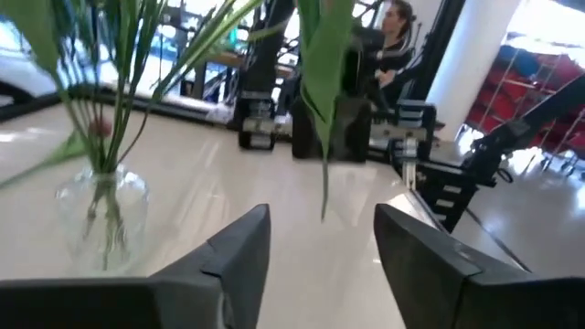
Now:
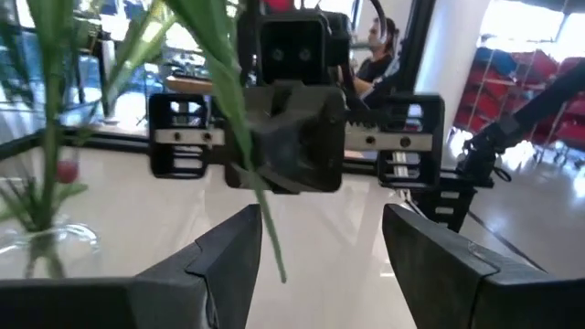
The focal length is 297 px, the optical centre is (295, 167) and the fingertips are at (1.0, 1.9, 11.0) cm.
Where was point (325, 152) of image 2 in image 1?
[357, 142]
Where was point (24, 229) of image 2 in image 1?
[93, 170]
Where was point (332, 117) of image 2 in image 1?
[363, 120]
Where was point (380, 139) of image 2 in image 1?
[392, 132]
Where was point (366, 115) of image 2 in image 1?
[385, 115]
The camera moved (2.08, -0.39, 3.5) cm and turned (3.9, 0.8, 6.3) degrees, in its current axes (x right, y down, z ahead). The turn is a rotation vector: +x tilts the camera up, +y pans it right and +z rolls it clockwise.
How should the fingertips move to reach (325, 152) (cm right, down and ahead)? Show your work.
Match in image 1: (357, 142)
Lens distortion: small
With the camera's turn undone = (357, 142) rotated by (-3.9, -0.8, -6.3) degrees = (350, 156)
Disparity in x = 350 - 325 = 25 px
Pixels from centre = 350 - 295 = 55 px
Depth = (focal length · move right - pixels from centre · move ahead) / disparity = (297 · 2.08 - 55 · 3.5) / 25 = (617.76 - 192.5) / 25 = 425.26 / 25 = 17.0 cm
Right of the camera = (x - centre x) · depth / focal length = (325 - 295) · 17.0 / 297 = 1.7 cm
Down from the camera = (y - centre y) · depth / focal length = (152 - 167) · 17.0 / 297 = -0.9 cm
From the fingertips = (right, down, depth) - fingertips = (1.7, -0.9, 17.0) - (1.0, 1.9, 11.0) = (0.7, -2.8, 6.0) cm
Would the fingertips close on that exact spot? no
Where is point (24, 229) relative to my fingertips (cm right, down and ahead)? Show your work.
Match in image 1: (93, 170)
Lens distortion: small
With the camera's turn undone = (93, 170) rotated by (-3.9, -0.8, -6.3) degrees = (88, 213)
Disparity in x = 88 - 24 = 64 px
Pixels from centre = 88 - 295 = -207 px
Depth = (focal length · move right - pixels from centre · move ahead) / disparity = (297 · 2.08 - (-207) · 3.5) / 64 = (617.76 - (-724.5)) / 64 = 1342.26 / 64 = 21.0 cm
Right of the camera ≈ -19.5 cm
Down from the camera ≈ 4.5 cm
From the fingertips = (right, down, depth) - fingertips = (-19.5, 4.5, 21.0) - (1.0, 1.9, 11.0) = (-20.5, 2.6, 10.0) cm
Would the fingertips close on that exact spot? no
